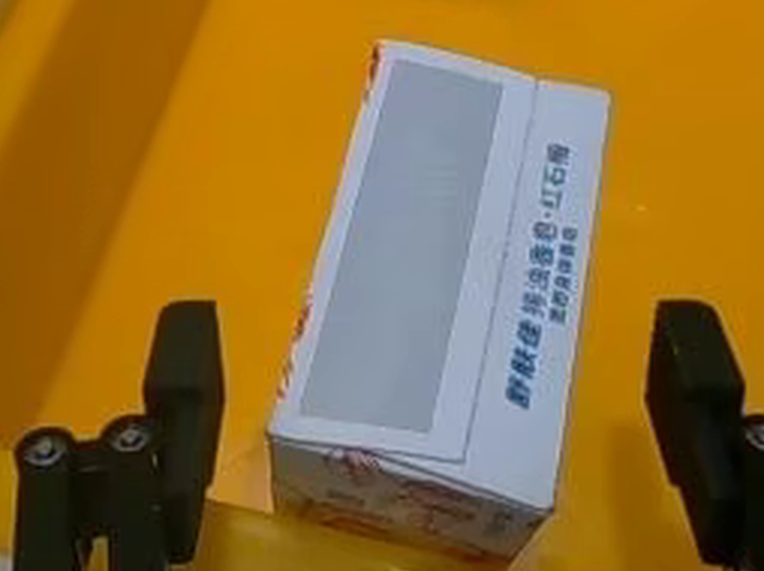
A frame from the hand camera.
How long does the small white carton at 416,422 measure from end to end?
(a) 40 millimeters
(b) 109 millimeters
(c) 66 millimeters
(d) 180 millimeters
c
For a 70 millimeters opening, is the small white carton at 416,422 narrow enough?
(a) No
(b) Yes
b
